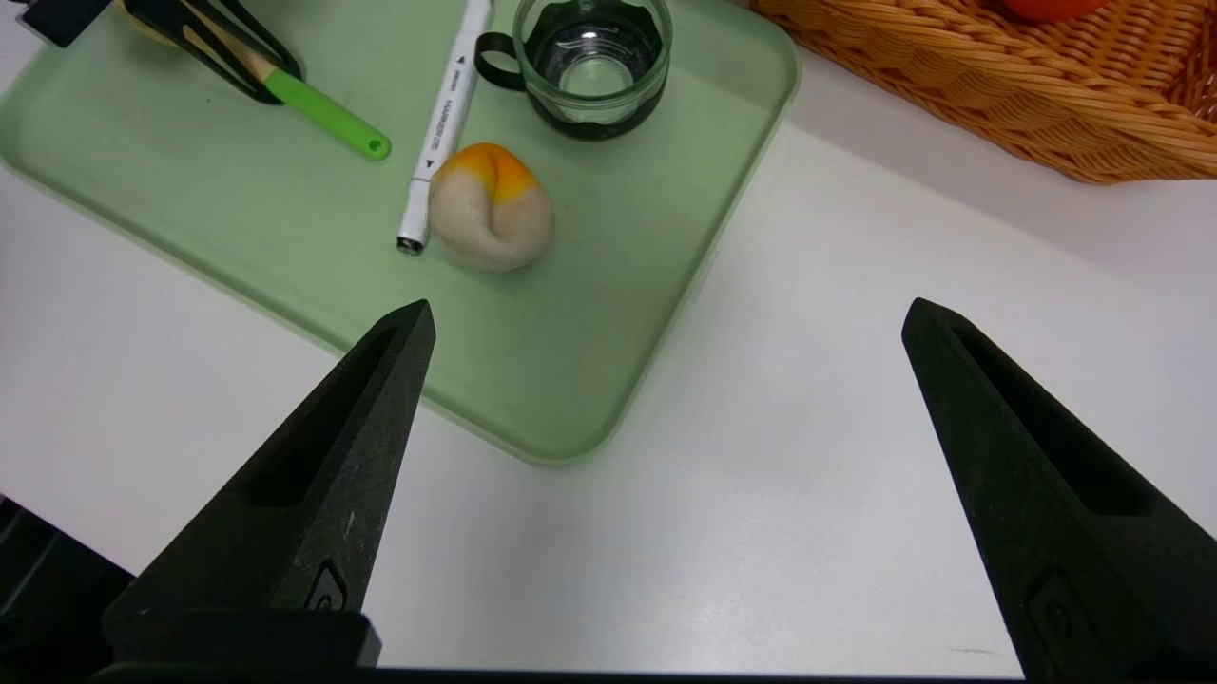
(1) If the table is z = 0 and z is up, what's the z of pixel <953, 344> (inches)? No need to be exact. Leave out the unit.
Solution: 9
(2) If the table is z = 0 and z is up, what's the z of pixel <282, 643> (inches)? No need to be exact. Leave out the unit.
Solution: 10
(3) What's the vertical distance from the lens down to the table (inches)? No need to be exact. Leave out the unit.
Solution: 12
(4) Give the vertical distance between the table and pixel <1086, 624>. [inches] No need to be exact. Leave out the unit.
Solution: 9
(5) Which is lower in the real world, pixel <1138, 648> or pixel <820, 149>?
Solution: pixel <820, 149>
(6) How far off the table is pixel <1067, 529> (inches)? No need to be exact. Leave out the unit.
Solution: 9
